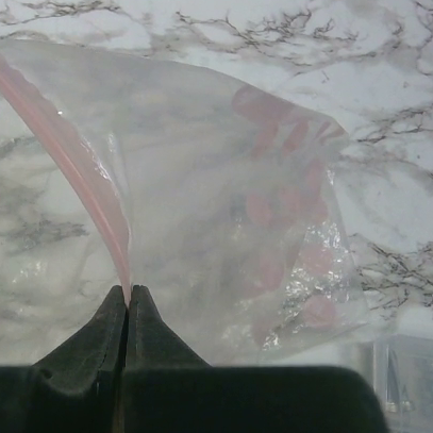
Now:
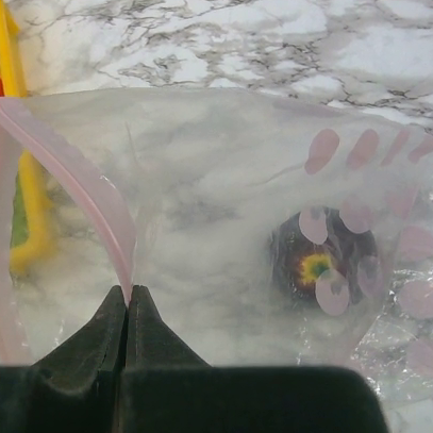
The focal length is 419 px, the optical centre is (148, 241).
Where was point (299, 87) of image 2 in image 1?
[132, 101]
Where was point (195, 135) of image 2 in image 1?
[31, 149]
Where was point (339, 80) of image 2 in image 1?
[167, 95]
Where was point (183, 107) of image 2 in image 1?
[15, 120]
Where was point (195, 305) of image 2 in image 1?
[50, 331]
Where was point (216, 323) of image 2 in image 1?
hidden
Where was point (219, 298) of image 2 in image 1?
[75, 319]
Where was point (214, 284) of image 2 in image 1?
[68, 305]
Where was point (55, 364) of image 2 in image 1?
on the gripper
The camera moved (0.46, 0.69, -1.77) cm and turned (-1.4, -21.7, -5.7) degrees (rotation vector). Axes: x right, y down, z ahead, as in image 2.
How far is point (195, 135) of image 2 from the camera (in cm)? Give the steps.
Same point in image 1: (31, 149)
Lens distortion: small
Without the rotation = (31, 149) rotated by (1.4, 21.7, 5.7) degrees = (202, 138)
Shift in x = 202 − 195 = 7 px, too small to triangulate
Estimated depth ≈ 41.1 cm
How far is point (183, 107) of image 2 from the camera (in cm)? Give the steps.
Same point in image 1: (15, 120)
Lens distortion: small
Without the rotation = (15, 120) rotated by (1.4, 21.7, 5.7) degrees = (190, 109)
Shift in x = 190 − 183 = 7 px, too small to triangulate
Estimated depth ≈ 42.4 cm
